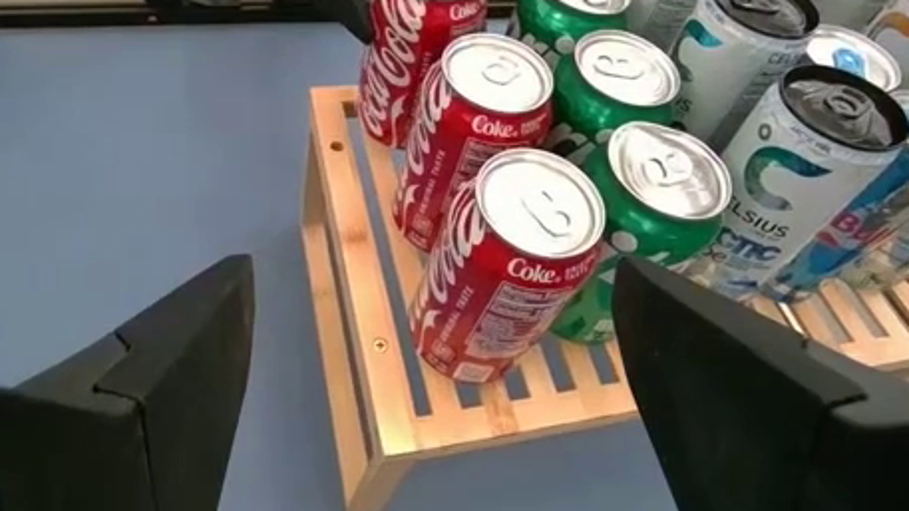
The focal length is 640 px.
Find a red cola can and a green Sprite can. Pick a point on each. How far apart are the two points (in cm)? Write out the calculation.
Red cola can: at (482, 114), depth ≈ 29.6 cm
Green Sprite can: at (619, 74), depth ≈ 32.0 cm
Gap across the image ≈ 7.6 cm
Depth gap = 32.0 − 29.6 = 2.4 cm
Total distance = √(gap across the image² + depth gap²) = √(7.6² + 2.4²) = 8.0 cm
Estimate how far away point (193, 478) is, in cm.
7.8
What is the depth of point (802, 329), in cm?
38.7
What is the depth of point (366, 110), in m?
0.417
